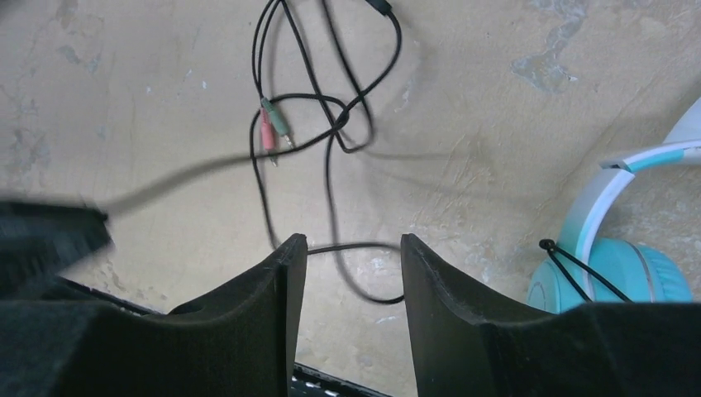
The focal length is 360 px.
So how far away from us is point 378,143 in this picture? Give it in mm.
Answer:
Along the camera's viewing axis, point 378,143 is 263 mm out.
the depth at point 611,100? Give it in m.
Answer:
Seen from the camera, point 611,100 lies at a depth of 0.206 m.
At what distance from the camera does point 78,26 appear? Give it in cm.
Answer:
In camera coordinates, point 78,26 has a depth of 37.5 cm.
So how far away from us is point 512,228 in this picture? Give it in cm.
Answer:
Point 512,228 lies at roughly 23.3 cm from the camera.
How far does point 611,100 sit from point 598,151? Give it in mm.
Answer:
Measured point to point, point 598,151 and point 611,100 are 30 mm apart.
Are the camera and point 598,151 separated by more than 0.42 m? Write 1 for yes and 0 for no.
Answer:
0
